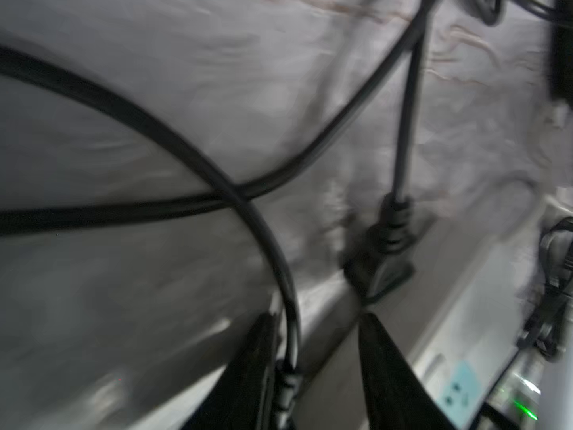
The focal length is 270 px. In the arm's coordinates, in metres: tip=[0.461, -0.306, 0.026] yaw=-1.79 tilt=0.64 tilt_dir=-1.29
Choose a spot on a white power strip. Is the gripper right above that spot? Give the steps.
White power strip: at (451, 318)
Spot straight below the gripper: (302, 312)
Gap right in the picture: about 0.051 m
Gap up in the picture: about -0.004 m
Picture right, in the arm's axes = (cos(yaw), sin(yaw)) = (cos(-1.79), sin(-1.79)) = (-0.217, -0.976)
Picture up, in the arm's axes = (-sin(yaw), cos(yaw)) = (0.976, -0.217)
Move = gap right * picture right + gap up * picture up = 0.051 * (-0.217, -0.976) + (-0.004) * (0.976, -0.217) = (-0.015, -0.049) m
New position = tip + move = (0.461, -0.306) + (-0.015, -0.049) = (0.446, -0.355) m
Distance to move = sqrt((-0.015)^2 + (-0.049)^2) = 0.051 m
Lined up (within 0.02 m)? 0.051 >= 0.02, so no
